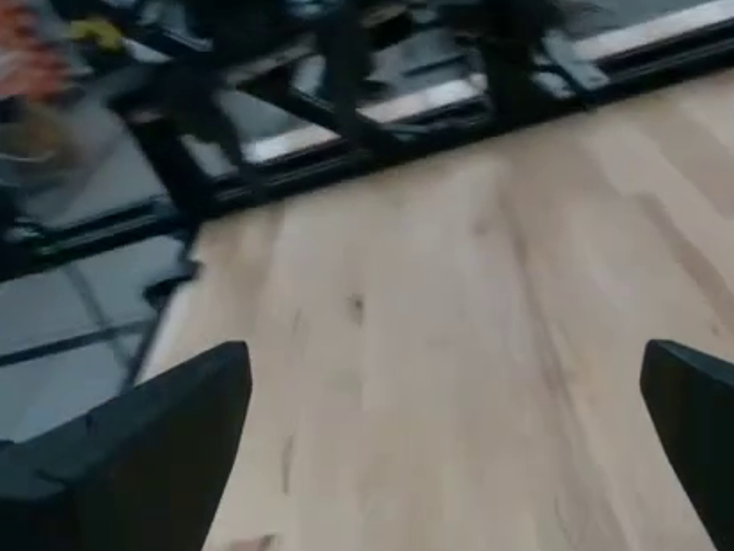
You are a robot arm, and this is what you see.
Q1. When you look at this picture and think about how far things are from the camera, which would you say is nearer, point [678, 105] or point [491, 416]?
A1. point [491, 416]

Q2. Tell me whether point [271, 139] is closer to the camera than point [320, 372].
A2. no

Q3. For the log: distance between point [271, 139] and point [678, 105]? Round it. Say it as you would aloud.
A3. forty-five centimetres

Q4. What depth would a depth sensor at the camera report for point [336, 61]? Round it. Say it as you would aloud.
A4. thirty-one centimetres

